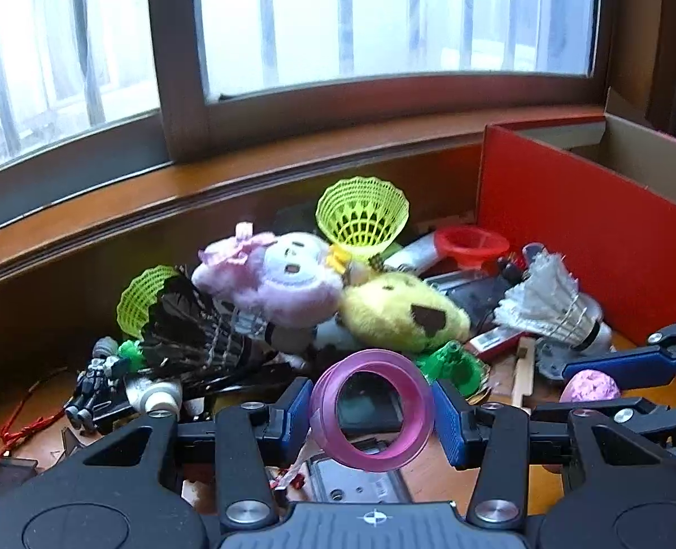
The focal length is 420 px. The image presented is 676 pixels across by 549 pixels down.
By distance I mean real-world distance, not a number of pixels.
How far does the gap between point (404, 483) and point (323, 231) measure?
0.169 metres

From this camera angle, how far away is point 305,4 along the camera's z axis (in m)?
0.488

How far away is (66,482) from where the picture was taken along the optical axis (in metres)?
0.058

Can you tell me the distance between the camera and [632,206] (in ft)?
0.816

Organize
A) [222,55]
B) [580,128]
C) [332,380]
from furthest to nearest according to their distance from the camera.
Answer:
[222,55], [580,128], [332,380]

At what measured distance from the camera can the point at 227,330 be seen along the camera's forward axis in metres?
0.263

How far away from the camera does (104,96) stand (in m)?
0.428

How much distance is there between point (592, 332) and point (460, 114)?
1.093ft

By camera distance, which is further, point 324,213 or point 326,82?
point 326,82

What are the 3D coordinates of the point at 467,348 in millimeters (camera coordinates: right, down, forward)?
(87, 50, 272)

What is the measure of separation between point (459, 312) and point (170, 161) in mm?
300

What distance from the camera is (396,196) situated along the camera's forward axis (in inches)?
11.68

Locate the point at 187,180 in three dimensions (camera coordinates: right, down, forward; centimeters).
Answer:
(-12.8, -7.9, 33.7)

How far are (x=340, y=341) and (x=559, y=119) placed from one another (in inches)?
13.42

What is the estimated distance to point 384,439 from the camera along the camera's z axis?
0.759ft

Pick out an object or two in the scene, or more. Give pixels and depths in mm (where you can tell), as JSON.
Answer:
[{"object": "red cardboard box", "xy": [620, 232], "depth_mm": 264}, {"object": "pink plush", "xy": [275, 274], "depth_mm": 250}, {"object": "yellow plush", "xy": [402, 313], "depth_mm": 250}, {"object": "black feather shuttlecock", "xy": [196, 332], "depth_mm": 245}, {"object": "translucent pink tape ring", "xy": [373, 409]}]

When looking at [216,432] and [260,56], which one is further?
[260,56]

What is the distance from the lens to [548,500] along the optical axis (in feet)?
0.594
